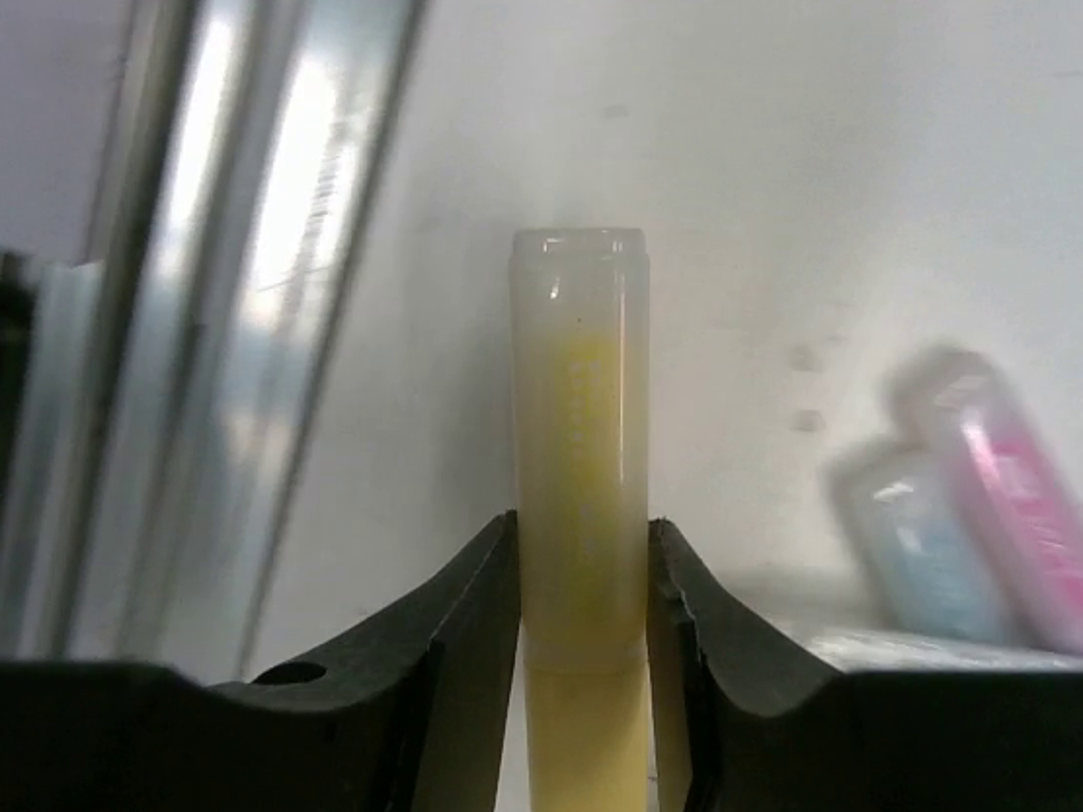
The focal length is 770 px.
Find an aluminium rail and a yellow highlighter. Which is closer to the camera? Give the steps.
Aluminium rail: pixel (244, 266), depth ≈ 15.6 cm
Yellow highlighter: pixel (580, 539), depth ≈ 13.4 cm
Compare the depths: 13.4 < 15.6
Answer: yellow highlighter
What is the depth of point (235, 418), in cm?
16.2
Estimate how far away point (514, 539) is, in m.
0.135
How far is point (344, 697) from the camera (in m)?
0.064
